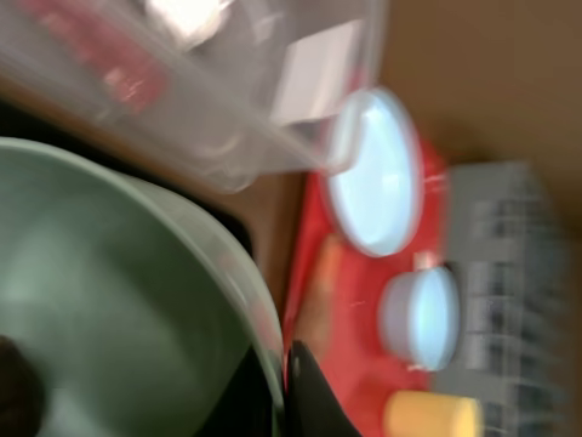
Q: How far into the scene is pixel (51, 123), counting from the camera (centimeters)? Number only.
A: 21.3
Q: Find the depth of pixel (480, 307). (Unit: centimeters) Number only.
A: 55.6
Q: Which is farther out, pixel (284, 331) or pixel (458, 73)?
A: pixel (458, 73)
Q: If I'm looking through this camera, how far away is pixel (473, 121) (centimeters)? Number only.
A: 64.3
Q: Identify whichever of pixel (39, 227) and pixel (262, 387) lies farther from the camera.
A: pixel (39, 227)
Q: In the actual world, pixel (39, 227) is how far from pixel (262, 387) (centimeters)? Number only.
A: 10.0
